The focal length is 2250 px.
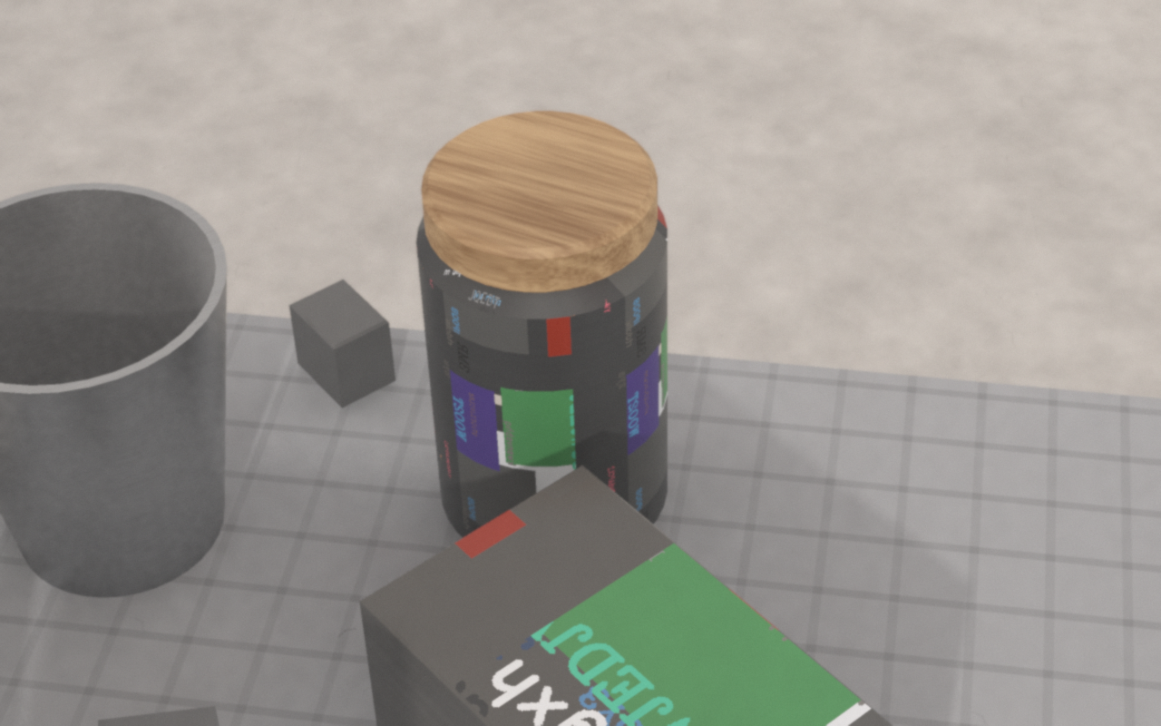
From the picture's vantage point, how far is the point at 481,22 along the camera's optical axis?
78.09 inches

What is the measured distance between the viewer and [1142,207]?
1.770m

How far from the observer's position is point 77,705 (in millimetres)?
624

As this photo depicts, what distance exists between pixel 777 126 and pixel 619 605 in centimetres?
134.8

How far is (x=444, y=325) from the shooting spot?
0.601 meters

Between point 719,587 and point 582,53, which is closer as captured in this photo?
point 719,587

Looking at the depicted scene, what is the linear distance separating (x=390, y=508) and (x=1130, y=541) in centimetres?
21.9

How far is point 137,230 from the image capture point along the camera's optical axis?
646 millimetres

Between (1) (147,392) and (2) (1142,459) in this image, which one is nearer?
(1) (147,392)

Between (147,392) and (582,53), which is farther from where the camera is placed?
(582,53)

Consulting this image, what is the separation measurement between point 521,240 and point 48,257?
15.8 cm

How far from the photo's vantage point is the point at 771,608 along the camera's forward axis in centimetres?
64.3

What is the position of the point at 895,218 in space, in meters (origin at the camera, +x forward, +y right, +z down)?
(1.769, 0.247, -0.114)

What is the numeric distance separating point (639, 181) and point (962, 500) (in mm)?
155

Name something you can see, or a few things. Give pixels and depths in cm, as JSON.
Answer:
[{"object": "jar", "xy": [544, 313], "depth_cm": 58.3}]

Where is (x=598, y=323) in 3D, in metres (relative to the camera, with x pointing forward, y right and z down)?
(0.589, 0.005, -0.010)

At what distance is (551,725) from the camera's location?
0.519 m

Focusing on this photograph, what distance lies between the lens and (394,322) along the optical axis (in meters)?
1.694
